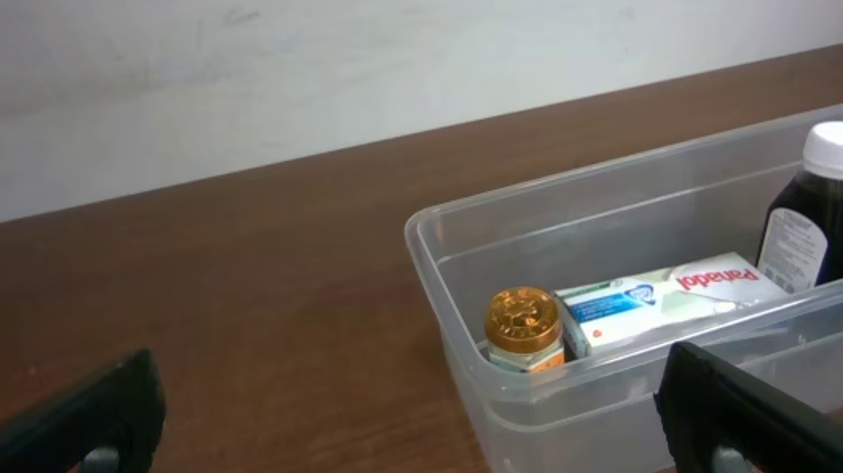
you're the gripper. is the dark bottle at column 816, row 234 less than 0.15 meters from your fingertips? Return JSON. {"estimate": false}
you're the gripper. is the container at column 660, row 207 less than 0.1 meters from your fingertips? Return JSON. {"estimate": false}
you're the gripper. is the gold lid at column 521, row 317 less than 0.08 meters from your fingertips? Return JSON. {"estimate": false}
